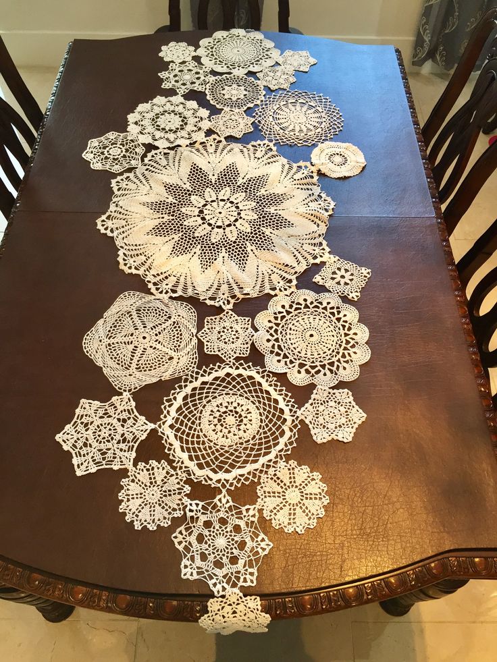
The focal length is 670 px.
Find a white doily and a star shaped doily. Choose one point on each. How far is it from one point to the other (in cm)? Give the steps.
White doily: at (219, 222), depth ~ 166.6 cm
Star shaped doily: at (221, 543), depth ~ 126.3 cm
Difference across the image ~ 66.8 cm
Depth difference = 166.6 - 126.3 = 40.3 cm
Total distance = sqrt(difference across the image**2 + depth difference**2) = sqrt(66.8**2 + 40.3**2) = 78.0 cm
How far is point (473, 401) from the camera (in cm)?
140.8
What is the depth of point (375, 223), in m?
1.664
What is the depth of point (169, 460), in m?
1.334
